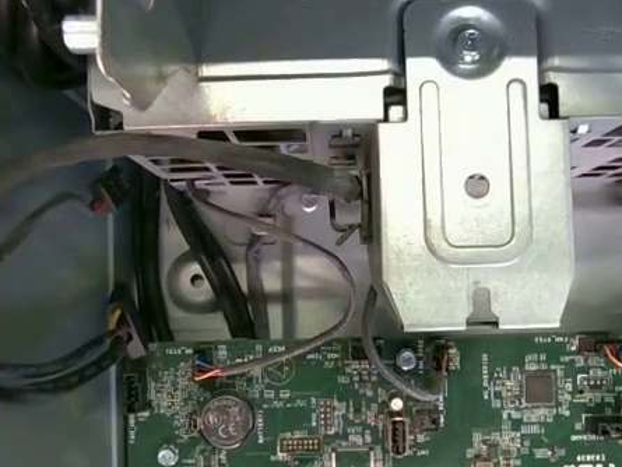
dist pixel (596, 78) to the coin battery at (224, 418) (inches): 6.5
pixel (596, 78) observed depth (inches): 5.6
depth margin the coin battery at (224, 418) over pixel (71, 353) (inches): 1.7
pixel (379, 225) depth value (inches): 5.5
distance camera to pixel (11, 6) (inches): 5.2
pixel (17, 94) depth estimate (inches): 6.1
